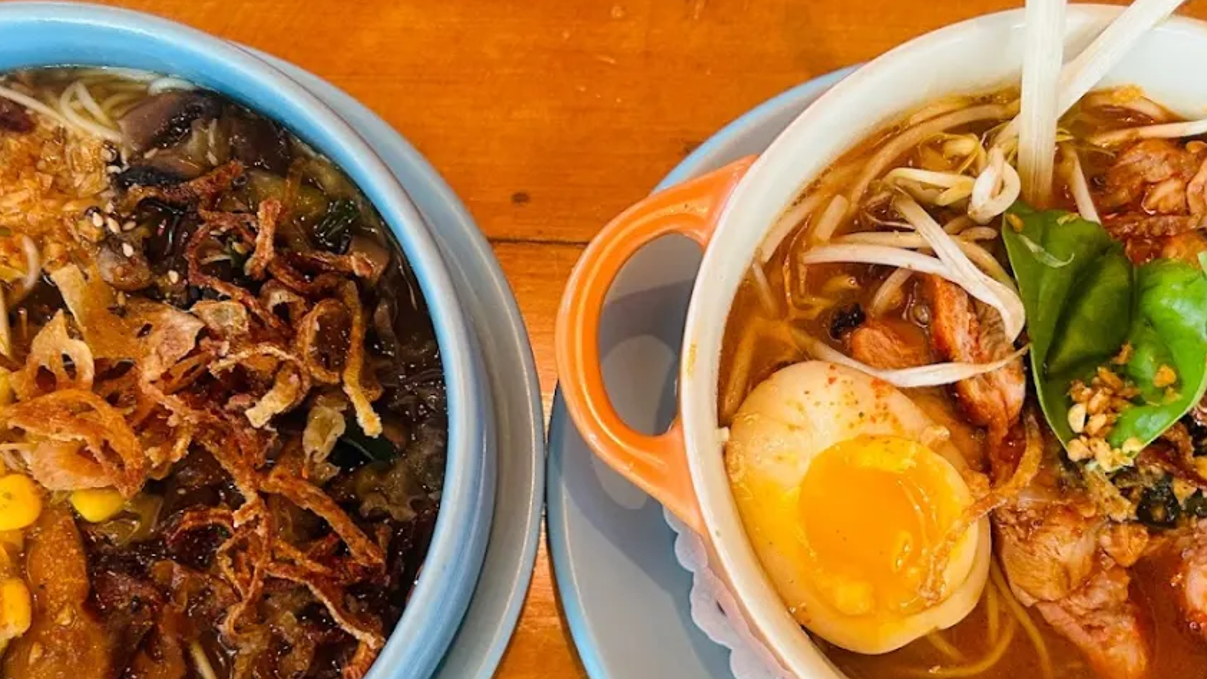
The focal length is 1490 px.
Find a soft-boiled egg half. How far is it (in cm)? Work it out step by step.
Pixel: (855, 507)
Edge pixels: (770, 380), (935, 629)
Apparent size = sqrt((935 - 770)^2 + (629 - 380)^2) = 299 px
Real size: about 5.7 cm
Distance = focal length * real size / apparent size = 1490 * 5.7 / 299 = 28.4 cm
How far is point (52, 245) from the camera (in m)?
0.301
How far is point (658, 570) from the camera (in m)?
0.309
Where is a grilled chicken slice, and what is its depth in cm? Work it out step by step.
Pixel: (982, 388)
Edge pixels: (946, 280), (1018, 464)
Apparent size = sqrt((1018 - 946)^2 + (464 - 280)^2) = 198 px
Real size: about 3.8 cm
Distance = focal length * real size / apparent size = 1490 * 3.8 / 198 = 28.6 cm
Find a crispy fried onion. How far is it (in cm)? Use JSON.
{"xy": [63, 440], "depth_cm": 28.9}
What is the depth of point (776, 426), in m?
0.285
